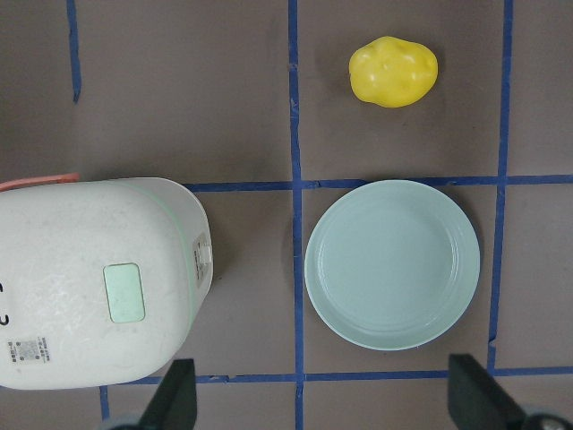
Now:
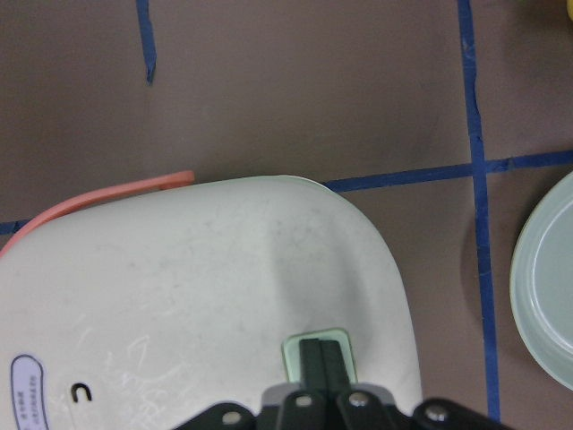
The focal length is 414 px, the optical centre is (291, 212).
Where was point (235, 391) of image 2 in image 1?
[77, 290]
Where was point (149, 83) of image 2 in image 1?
[75, 103]
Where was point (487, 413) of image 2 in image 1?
[294, 352]
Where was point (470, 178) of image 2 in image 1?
[291, 191]
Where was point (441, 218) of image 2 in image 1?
[270, 216]
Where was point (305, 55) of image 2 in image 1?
[185, 97]
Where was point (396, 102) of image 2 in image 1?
[244, 135]
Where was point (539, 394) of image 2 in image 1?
[330, 341]
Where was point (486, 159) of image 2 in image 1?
[302, 179]
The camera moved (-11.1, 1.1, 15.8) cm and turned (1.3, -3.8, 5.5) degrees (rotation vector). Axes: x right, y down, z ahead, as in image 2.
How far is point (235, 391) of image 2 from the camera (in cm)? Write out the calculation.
In image 1: (77, 290)
Lens distortion: small
With the camera's turn undone = (77, 290) rotated by (-1.3, 3.8, -5.5) degrees = (118, 316)
Shift in x = 118 - 235 = -117 px
Pixels from centre = 118 - 291 = -173 px
Depth = (focal length * move right - pixels from centre * move ahead) / shift = (414 * (-11.1) - (-173) * 15.8) / (-117) = (-4595.4 - (-2733.4)) / (-117) = -1862 / (-117) = 15.9 cm
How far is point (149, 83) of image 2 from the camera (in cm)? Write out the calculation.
In image 1: (75, 103)
Lens distortion: small
With the camera's turn undone = (75, 103) rotated by (-1.3, 3.8, -5.5) degrees = (101, 135)
Shift in y = 135 - 83 = 52 px
Pixels from centre = 135 - 212 = -77 px
Depth = (focal length * move down - pixels from centre * move ahead) / shift = (414 * 1.1 - (-77) * 15.8) / 52 = (455.4 - (-1216.6)) / 52 = 1672 / 52 = 32.2 cm
